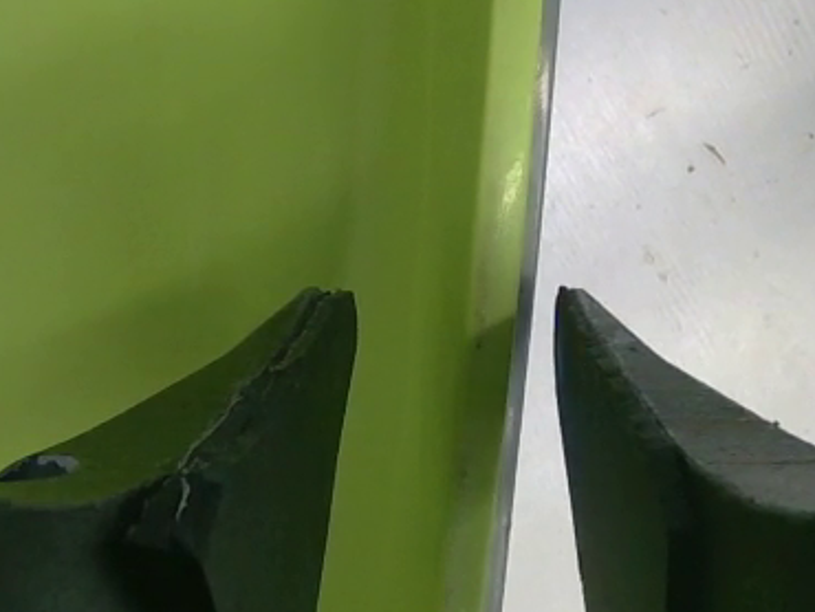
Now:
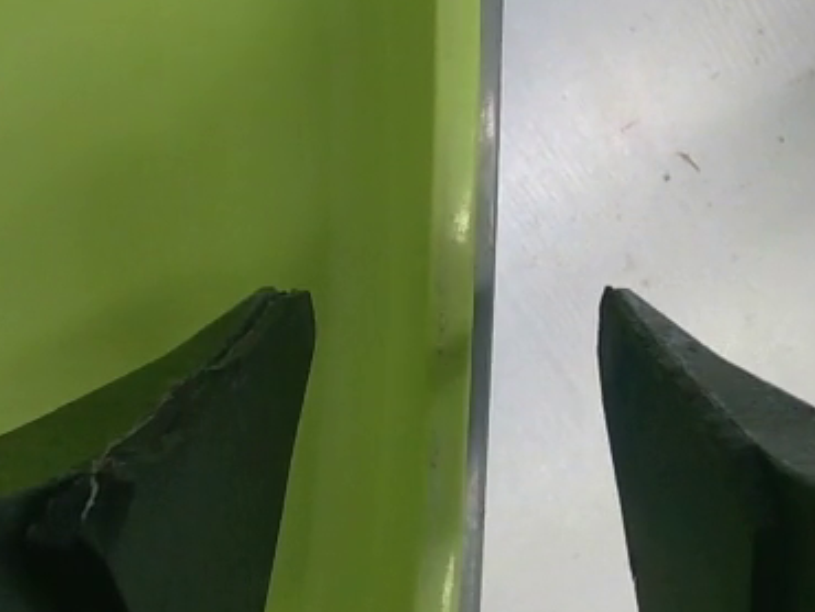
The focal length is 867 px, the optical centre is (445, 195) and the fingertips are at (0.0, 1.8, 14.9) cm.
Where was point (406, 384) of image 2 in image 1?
[433, 377]
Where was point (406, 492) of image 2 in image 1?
[430, 490]
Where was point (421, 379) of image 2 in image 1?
[455, 372]
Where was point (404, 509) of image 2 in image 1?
[426, 509]
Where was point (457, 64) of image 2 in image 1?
[513, 30]
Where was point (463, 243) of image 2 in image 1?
[509, 228]
